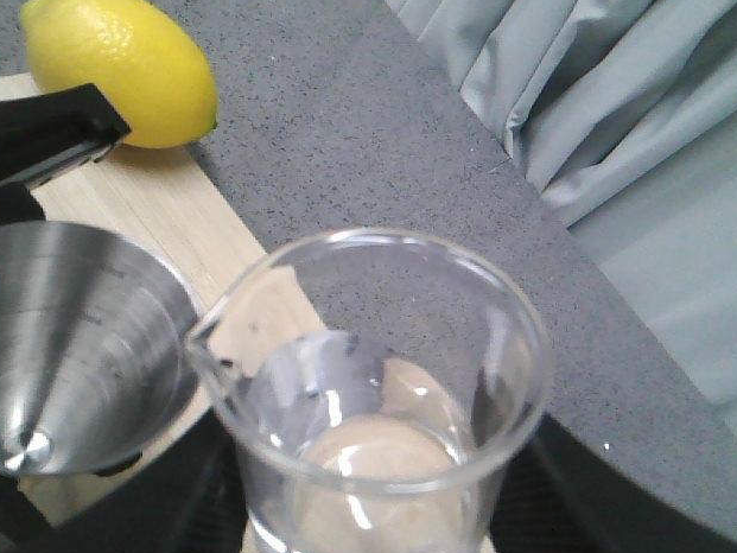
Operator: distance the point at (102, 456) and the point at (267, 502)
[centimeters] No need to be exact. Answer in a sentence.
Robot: A straight line from the point at (102, 456) to the point at (267, 502) would be 4 centimeters long.
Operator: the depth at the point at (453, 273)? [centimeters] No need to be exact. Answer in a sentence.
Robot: The point at (453, 273) lies at roughly 11 centimeters from the camera.
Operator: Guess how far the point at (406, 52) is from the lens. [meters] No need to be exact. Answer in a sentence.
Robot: The camera is separated from the point at (406, 52) by 0.54 meters.
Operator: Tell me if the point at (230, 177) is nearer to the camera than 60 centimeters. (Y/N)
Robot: Y
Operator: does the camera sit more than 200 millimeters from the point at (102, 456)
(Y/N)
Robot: N
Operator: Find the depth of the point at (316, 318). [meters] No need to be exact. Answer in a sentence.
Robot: Along the camera's viewing axis, the point at (316, 318) is 0.11 meters out.
